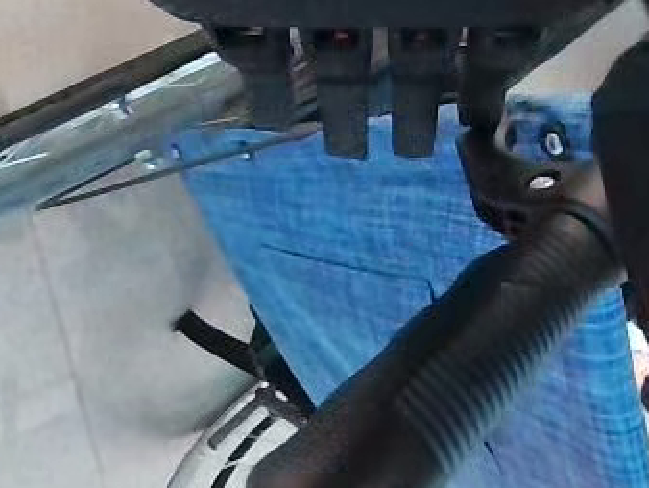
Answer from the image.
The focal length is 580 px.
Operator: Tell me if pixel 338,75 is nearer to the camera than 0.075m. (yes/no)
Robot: No.
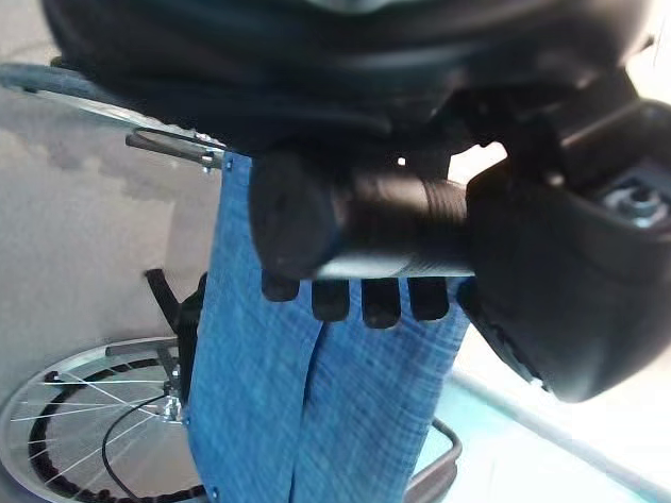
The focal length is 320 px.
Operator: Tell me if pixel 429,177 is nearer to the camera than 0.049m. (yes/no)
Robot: No.
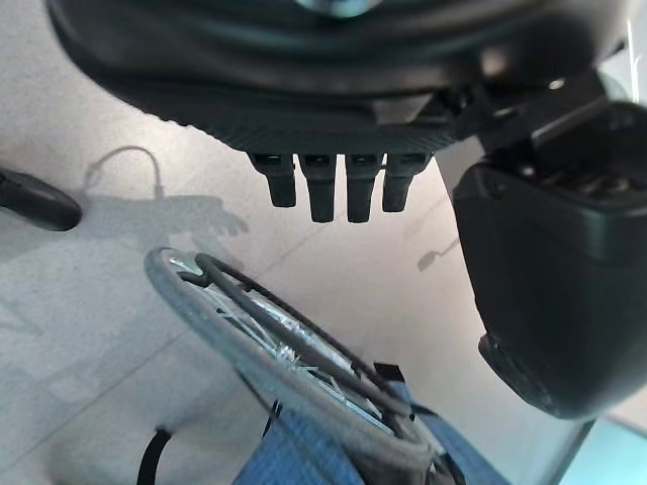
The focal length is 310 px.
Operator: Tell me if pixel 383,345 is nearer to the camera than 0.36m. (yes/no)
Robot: No.
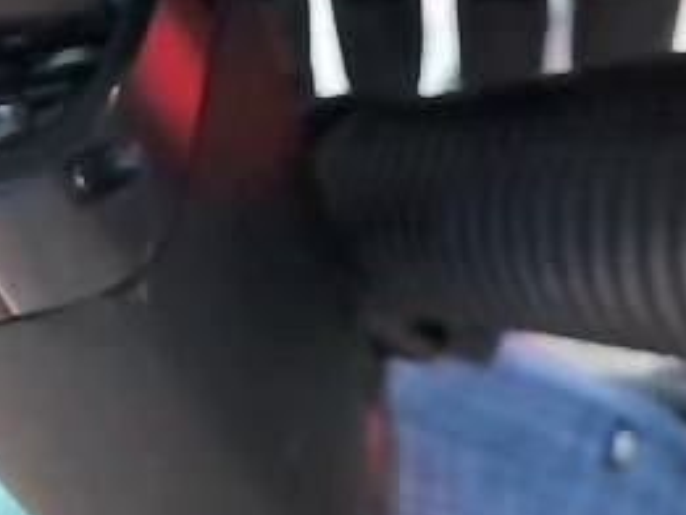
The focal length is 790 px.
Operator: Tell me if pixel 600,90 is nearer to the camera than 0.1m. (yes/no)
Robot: Yes.
